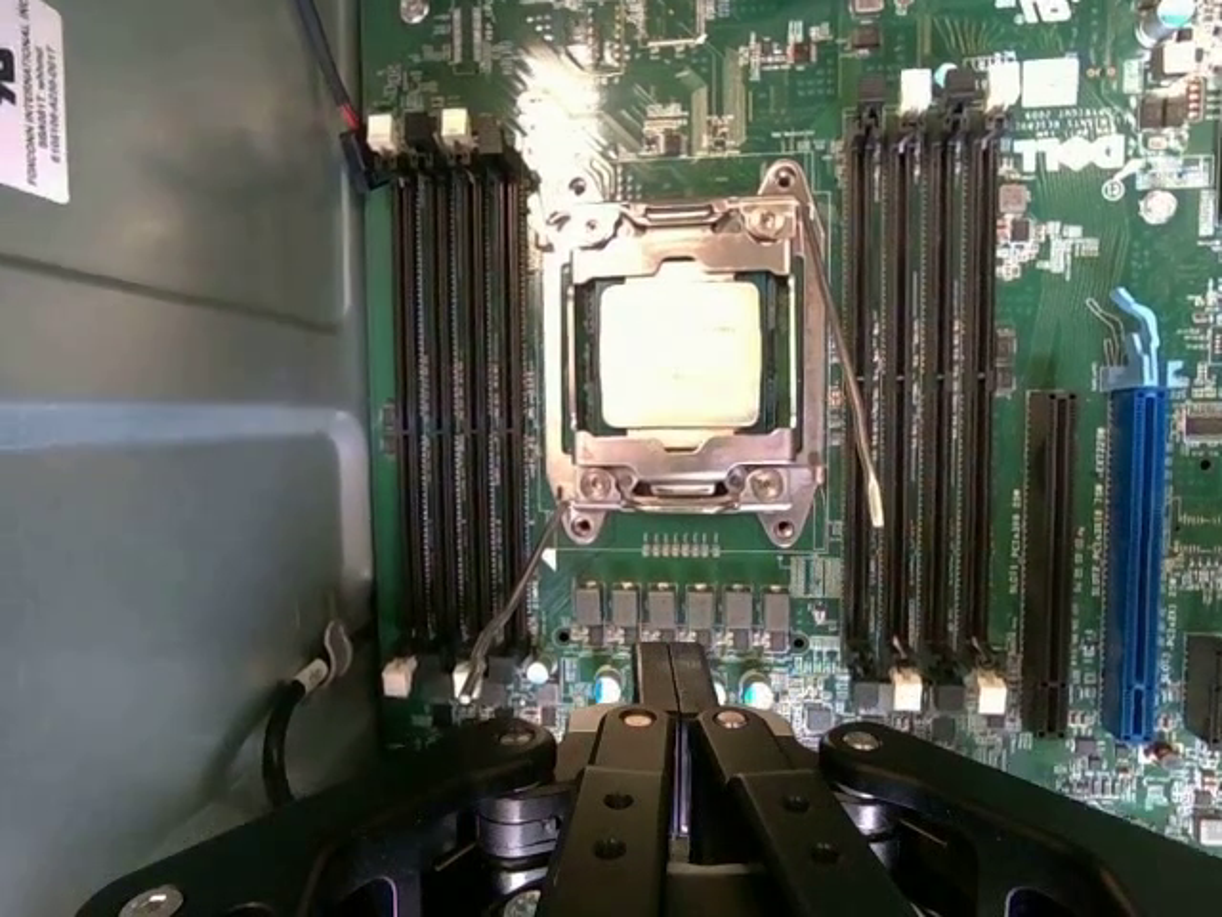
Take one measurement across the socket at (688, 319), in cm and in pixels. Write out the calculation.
Physical span ≈ 8.4 cm
Edge pixels: (687, 200), (690, 512)
Apparent span = sqrt((690 - 687)^2 + (512 - 200)^2) = 312 px
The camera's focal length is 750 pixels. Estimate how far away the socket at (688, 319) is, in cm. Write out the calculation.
Depth = focal length * physical span / apparent span = 750 * 8.4 / 312 = 20.2 cm
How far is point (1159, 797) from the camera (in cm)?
20.1
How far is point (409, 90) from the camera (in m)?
0.21
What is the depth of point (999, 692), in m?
0.18
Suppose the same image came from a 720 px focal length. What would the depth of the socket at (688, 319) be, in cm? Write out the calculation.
Depth = focal length * physical span / apparent span = 720 * 8.4 / 312 = 19.4 cm
